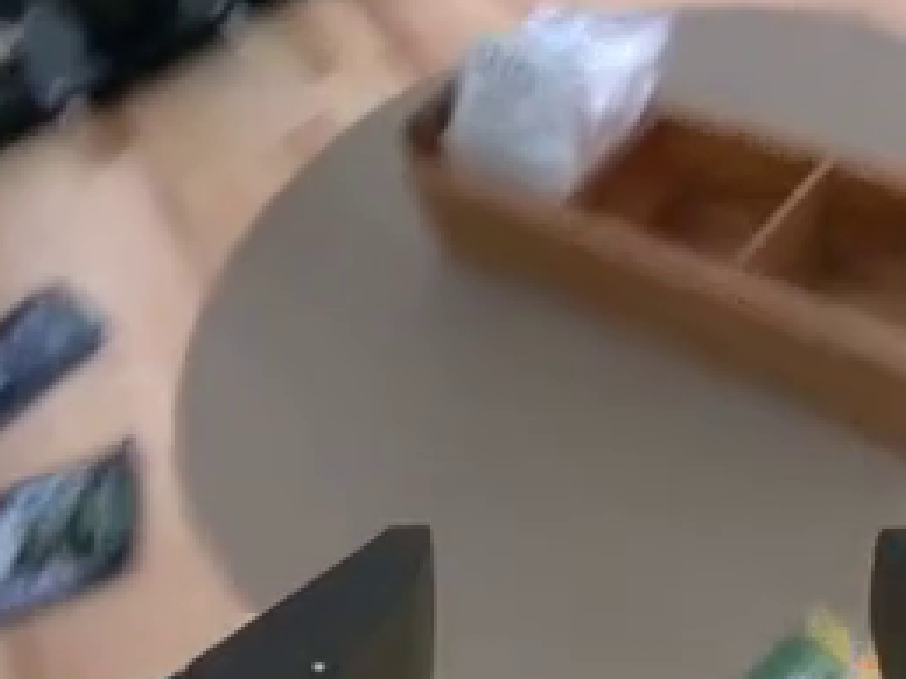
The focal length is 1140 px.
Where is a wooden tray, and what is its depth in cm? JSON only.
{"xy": [816, 267], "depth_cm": 42.3}
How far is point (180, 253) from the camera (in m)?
0.558
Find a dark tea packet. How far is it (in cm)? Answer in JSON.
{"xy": [54, 526], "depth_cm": 45.7}
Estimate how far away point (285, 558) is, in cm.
42.0
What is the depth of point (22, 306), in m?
0.561
